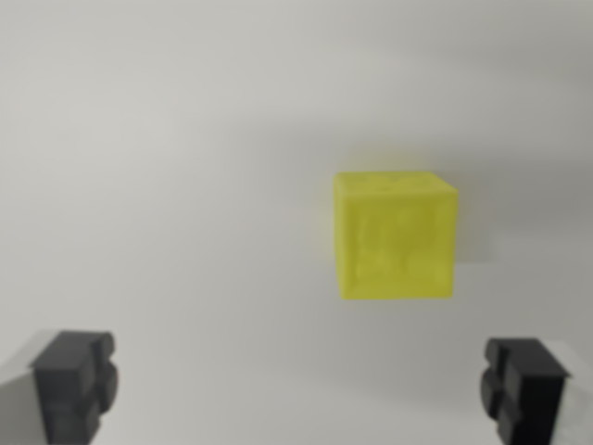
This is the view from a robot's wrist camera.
closer to camera (the surface at column 98, row 247 vs the surface at column 40, row 391) = surface at column 40, row 391
closer to camera (the surface at column 400, row 243 vs the surface at column 482, row 327) = surface at column 400, row 243
closer to camera (the surface at column 175, row 352 vs the surface at column 492, row 68) = surface at column 492, row 68
